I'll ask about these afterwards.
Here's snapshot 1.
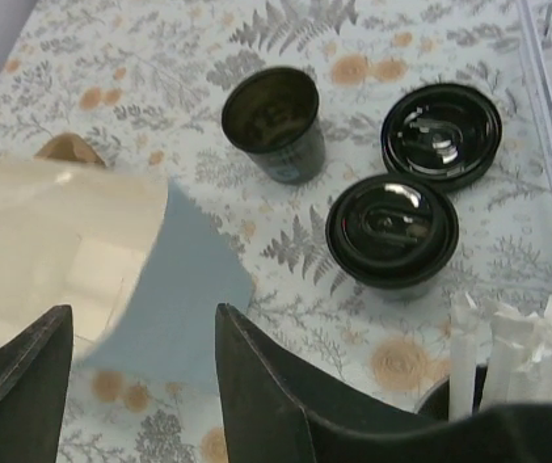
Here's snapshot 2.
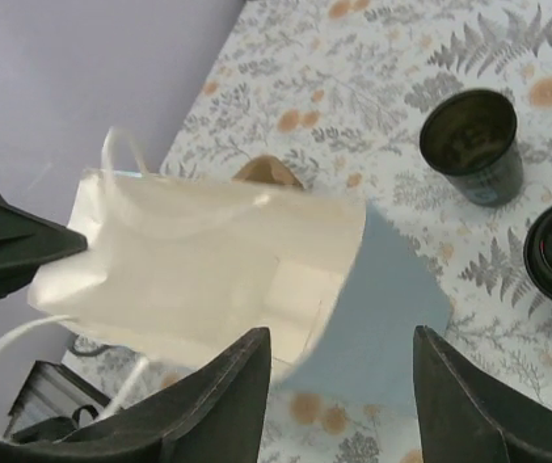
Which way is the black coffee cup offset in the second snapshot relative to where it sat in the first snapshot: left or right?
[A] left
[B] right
B
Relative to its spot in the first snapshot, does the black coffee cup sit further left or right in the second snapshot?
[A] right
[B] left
A
